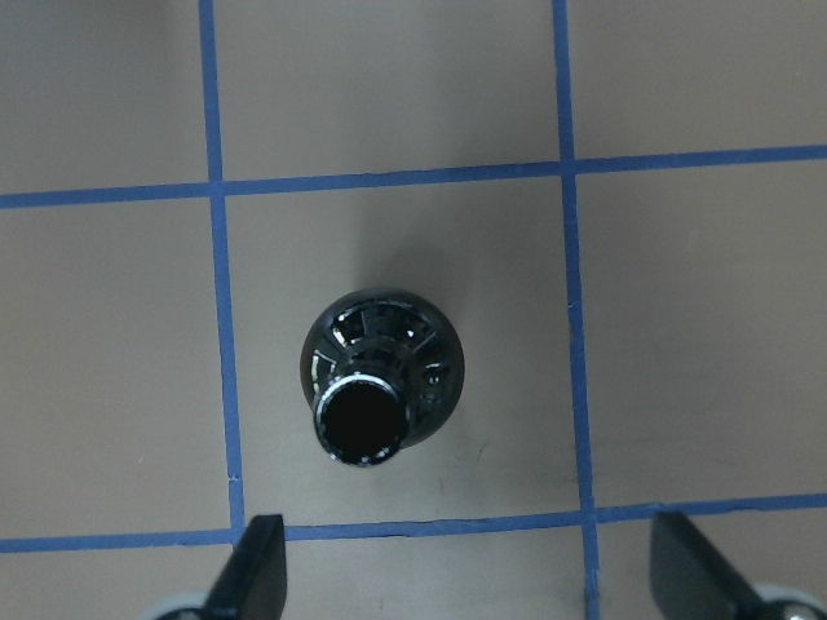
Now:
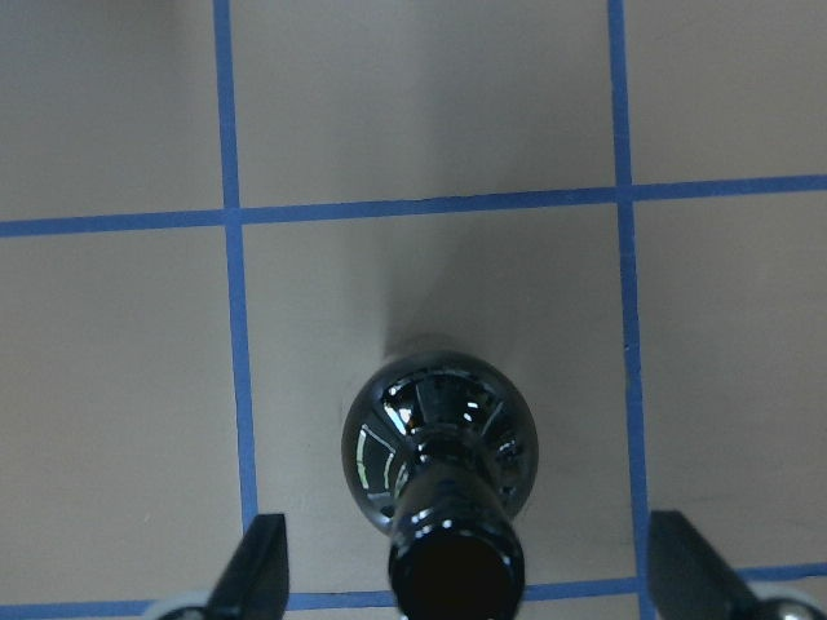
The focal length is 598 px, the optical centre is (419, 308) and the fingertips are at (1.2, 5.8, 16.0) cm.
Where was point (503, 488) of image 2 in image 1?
[425, 396]
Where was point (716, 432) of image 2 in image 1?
[651, 380]
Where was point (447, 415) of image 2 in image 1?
[386, 331]
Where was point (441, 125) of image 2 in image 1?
[403, 107]
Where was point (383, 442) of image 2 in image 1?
[328, 359]
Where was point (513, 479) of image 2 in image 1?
[438, 394]
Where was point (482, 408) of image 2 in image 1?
[418, 334]
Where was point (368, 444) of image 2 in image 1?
[319, 365]
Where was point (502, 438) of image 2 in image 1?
[431, 359]
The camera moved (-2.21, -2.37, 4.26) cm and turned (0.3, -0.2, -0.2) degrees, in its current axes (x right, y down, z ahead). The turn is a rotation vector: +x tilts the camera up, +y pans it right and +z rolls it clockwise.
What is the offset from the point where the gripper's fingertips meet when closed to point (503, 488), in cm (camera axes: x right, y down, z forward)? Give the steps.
Same point in image 1: (425, 396)
Lens distortion: small
Corrected for the turn = (425, 396) rotated by (-0.3, 0.2, 0.2) degrees = (427, 399)
Parallax in y = 399 - 488 = -89 px
Pixels from centre = 399 - 308 = 91 px
Depth = (focal length * move down - pixels from centre * move ahead) / parallax = (598 * (-2.37) - 91 * 4.26) / (-89) = (-1417.26 - 387.66) / (-89) = -1804.92 / (-89) = 20.3 cm
Right of the camera = (x - centre x) * depth / focal length = (503 - 419) * 20.3 / 598 = 2.9 cm
Down from the camera = (y - centre y) * depth / focal length = (488 - 308) * 20.3 / 598 = 6.1 cm
From the fingertips = (right, down, depth) - fingertips = (2.9, 6.1, 20.3) - (1.2, 5.8, 16.0) = (1.7, 0.3, 4.3) cm
Between the fingers? no
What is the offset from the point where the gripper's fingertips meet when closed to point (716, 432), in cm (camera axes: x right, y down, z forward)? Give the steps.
Same point in image 1: (651, 380)
Lens distortion: small
Corrected for the turn = (651, 380) rotated by (-0.3, 0.2, 0.2) degrees = (653, 384)
Parallax in x = 653 - 716 = -63 px
Pixels from centre = 653 - 419 = 234 px
Depth = (focal length * move right - pixels from centre * move ahead) / parallax = (598 * (-2.21) - 234 * 4.26) / (-63) = (-1321.58 - 996.84) / (-63) = -2318.42 / (-63) = 36.8 cm
Right of the camera = (x - centre x) * depth / focal length = (716 - 419) * 36.8 / 598 = 18.3 cm
Down from the camera = (y - centre y) * depth / focal length = (432 - 308) * 36.8 / 598 = 7.6 cm
From the fingertips = (right, down, depth) - fingertips = (18.3, 7.6, 36.8) - (1.2, 5.8, 16.0) = (17.1, 1.8, 20.8) cm
Between the fingers? no
